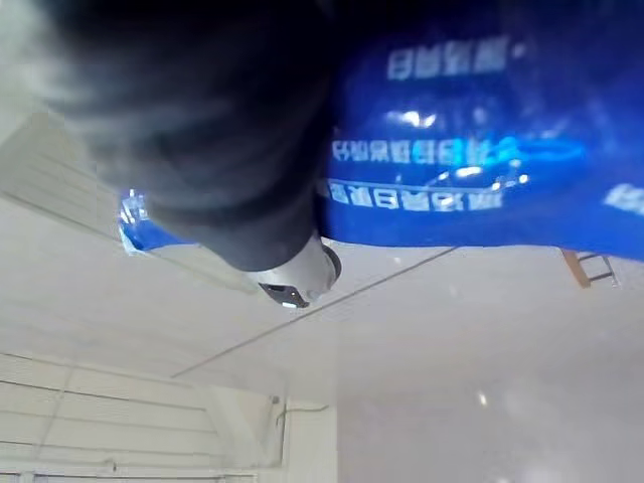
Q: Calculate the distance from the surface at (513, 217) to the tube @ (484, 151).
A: 1.7cm.
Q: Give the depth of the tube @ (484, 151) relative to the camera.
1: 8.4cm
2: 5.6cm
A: 2
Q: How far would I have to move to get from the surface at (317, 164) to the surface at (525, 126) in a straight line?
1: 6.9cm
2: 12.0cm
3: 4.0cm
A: 3
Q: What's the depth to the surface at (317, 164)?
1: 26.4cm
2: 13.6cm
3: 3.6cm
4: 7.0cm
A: 4
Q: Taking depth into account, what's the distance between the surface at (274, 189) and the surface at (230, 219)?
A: 1.2cm.
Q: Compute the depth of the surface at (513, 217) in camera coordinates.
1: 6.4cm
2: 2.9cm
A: 1
